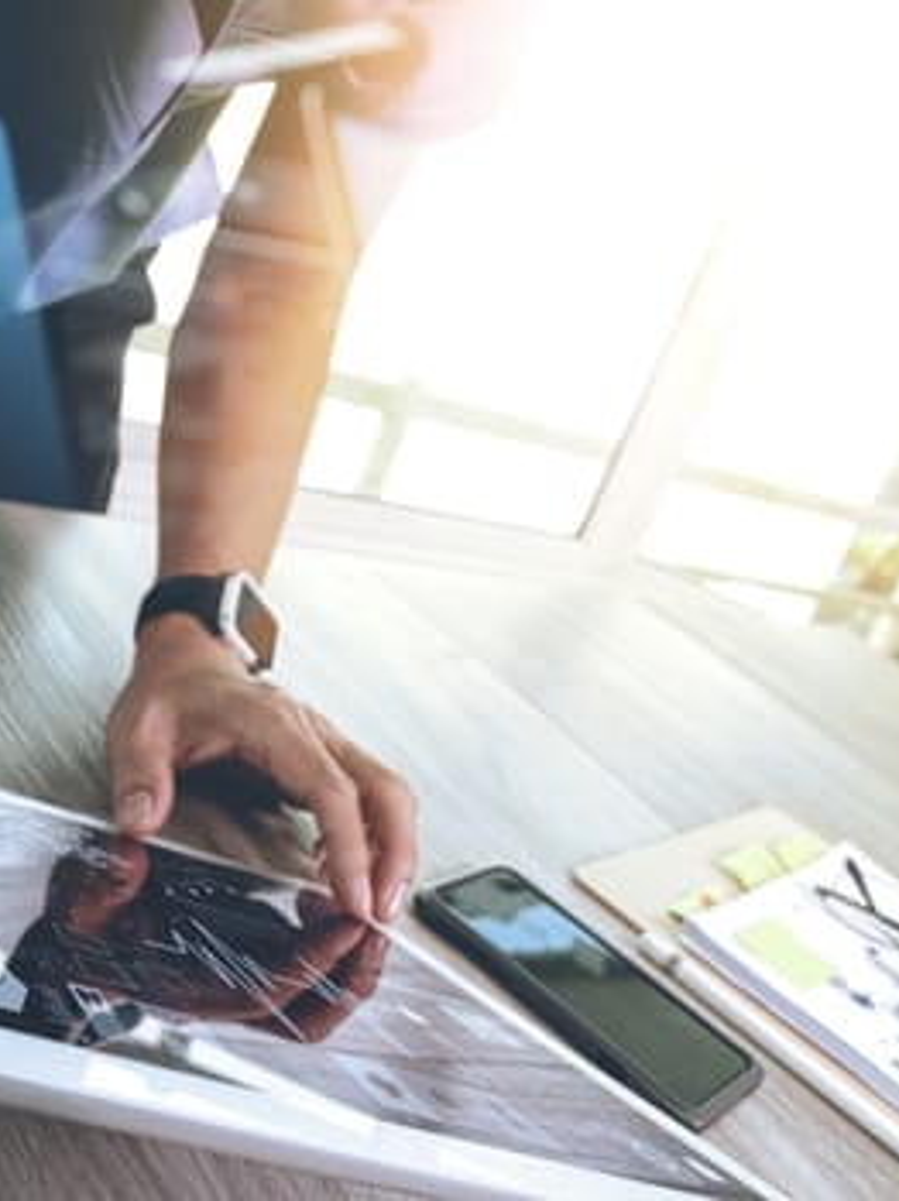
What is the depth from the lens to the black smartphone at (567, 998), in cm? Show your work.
Opposite edges: (445, 881), (734, 1107)
True size across the line of sight ≈ 19.6 cm
Size in pixels = √((734 − 445)² + (1107 − 881)²) = 367 px
Focal length ≈ 1190 px
Depth = focal length × true size ÷ size in pixels = 1190 × 19.6 ÷ 367 = 63.6 cm
